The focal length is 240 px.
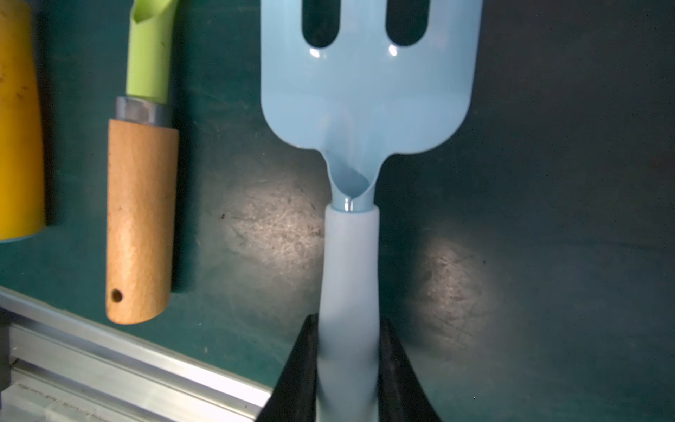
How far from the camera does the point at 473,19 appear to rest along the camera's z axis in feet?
0.26

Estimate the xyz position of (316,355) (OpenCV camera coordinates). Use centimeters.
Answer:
(-0.7, 4.8, 8.0)

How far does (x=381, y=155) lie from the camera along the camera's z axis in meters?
0.08

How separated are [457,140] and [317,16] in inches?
2.90

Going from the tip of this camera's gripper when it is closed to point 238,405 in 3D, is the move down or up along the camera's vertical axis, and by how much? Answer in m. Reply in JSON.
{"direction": "down", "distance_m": 0.053}

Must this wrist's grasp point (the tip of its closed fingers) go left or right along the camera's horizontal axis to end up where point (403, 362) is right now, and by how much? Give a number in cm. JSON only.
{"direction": "right", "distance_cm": 2.0}

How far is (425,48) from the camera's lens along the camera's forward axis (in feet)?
0.26

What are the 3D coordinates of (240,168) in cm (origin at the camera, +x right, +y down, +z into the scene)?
(-4.5, -1.4, 11.0)

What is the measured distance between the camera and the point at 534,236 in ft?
0.32

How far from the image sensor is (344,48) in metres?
0.08

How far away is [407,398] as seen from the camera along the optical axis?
62mm

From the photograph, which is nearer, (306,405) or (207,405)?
(306,405)

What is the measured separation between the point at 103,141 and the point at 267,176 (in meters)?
0.09

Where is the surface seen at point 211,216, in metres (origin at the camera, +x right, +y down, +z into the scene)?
(-0.061, 0.007, 0.116)

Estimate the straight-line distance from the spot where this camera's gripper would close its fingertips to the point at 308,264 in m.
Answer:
0.03

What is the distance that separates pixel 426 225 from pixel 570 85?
0.07 metres

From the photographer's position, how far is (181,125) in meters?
0.11

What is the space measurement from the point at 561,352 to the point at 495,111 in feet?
0.33

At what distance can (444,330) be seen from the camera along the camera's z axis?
0.351 feet

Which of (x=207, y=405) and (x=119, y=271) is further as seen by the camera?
(x=207, y=405)

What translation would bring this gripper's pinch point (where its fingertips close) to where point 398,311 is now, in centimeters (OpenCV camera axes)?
(2.8, -0.4, 1.4)

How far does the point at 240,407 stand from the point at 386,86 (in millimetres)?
165

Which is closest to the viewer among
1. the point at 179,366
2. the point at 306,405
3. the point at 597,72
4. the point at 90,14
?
the point at 306,405

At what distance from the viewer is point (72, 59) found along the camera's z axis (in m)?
0.11

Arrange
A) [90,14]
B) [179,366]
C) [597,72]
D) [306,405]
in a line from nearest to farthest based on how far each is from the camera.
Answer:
1. [306,405]
2. [597,72]
3. [90,14]
4. [179,366]

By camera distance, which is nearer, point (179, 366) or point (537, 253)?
point (537, 253)

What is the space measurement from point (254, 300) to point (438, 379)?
0.10 metres
